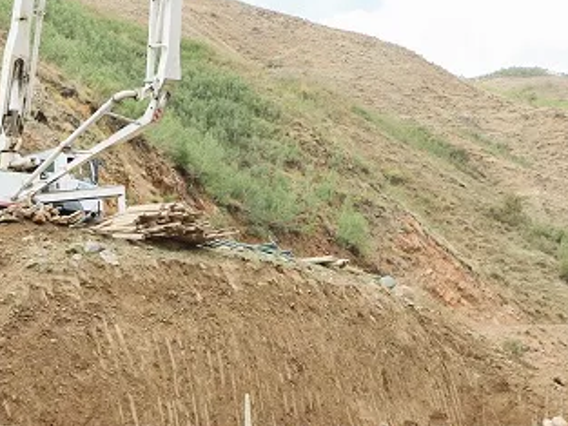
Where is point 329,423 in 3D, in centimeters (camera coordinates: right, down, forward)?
(74, 352, 1892)

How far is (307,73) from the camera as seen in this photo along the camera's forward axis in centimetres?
5951

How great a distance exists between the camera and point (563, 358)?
27706mm

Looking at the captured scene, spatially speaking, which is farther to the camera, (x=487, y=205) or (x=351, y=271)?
(x=487, y=205)

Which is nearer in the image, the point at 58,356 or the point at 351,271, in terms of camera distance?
the point at 58,356

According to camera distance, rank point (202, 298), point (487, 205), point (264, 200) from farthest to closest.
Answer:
point (487, 205)
point (264, 200)
point (202, 298)

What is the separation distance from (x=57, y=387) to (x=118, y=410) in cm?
103

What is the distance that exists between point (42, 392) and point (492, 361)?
42.8 ft

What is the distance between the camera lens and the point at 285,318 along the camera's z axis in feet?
62.3

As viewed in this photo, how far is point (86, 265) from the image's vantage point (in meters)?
15.9

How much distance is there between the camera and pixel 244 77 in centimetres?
4304

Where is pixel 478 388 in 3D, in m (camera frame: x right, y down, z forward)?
(3.93, 3.61, 23.62)

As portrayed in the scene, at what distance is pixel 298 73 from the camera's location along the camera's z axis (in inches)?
2229

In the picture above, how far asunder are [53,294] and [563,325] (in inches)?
799

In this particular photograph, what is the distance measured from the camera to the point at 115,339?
50.9ft

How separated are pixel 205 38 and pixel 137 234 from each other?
3776 centimetres

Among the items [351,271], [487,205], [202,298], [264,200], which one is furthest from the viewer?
[487,205]

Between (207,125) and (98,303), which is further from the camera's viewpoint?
(207,125)

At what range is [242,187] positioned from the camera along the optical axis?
96.5ft

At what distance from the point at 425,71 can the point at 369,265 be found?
126 feet

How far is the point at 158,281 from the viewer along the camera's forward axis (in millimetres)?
16853

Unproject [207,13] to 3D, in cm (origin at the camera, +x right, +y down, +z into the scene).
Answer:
(-449, -1160, 6604)

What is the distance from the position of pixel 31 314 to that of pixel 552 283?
2626 centimetres
